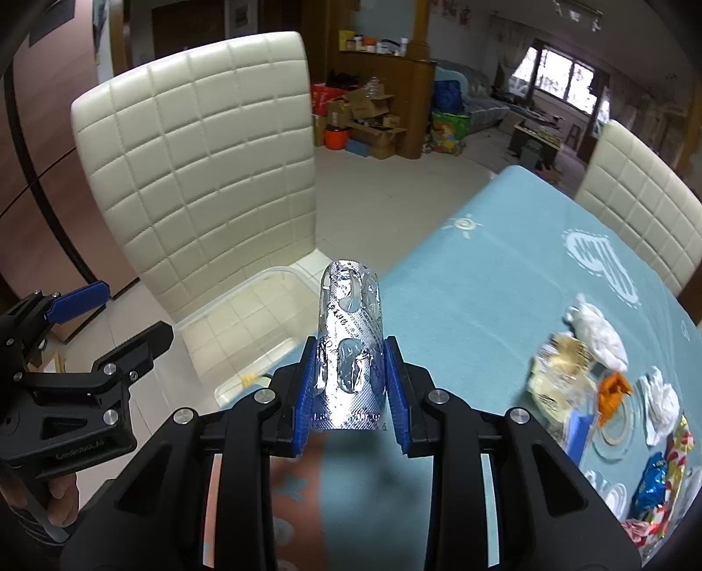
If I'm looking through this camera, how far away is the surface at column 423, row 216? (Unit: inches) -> 60.6 in
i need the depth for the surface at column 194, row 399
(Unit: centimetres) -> 36.7 cm
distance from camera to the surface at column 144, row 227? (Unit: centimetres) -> 32.1 cm
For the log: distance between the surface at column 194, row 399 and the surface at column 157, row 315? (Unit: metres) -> 0.899 m
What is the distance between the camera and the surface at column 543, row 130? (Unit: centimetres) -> 206.1 cm
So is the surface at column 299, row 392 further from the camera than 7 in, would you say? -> No
